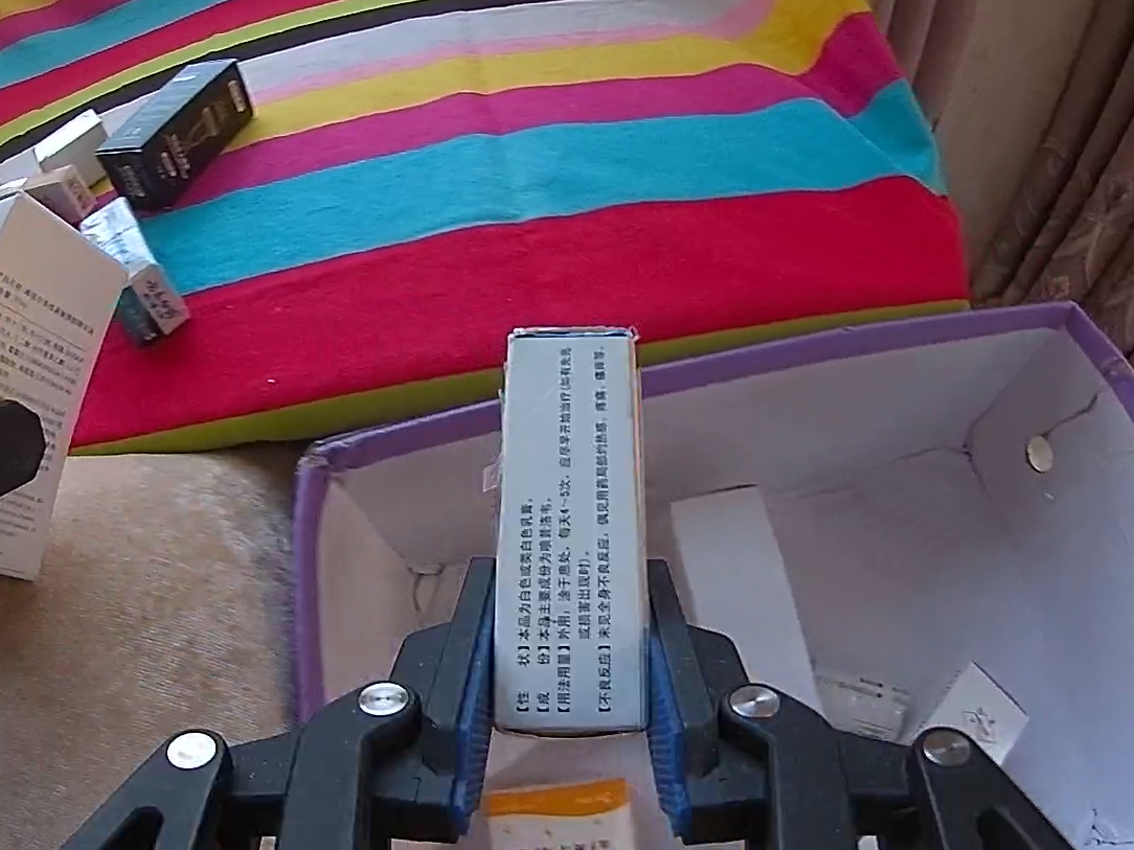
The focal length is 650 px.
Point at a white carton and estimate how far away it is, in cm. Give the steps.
Location: (571, 617)
Endpoints: (498, 531), (641, 531)
Size in the image = 641 - 498 = 143 px
True size ≈ 2.3 cm
Distance = focal length × true size / size in the image = 650 × 2.3 / 143 = 10.5 cm
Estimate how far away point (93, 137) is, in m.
0.267
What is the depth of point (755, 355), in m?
0.194
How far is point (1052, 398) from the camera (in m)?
0.227
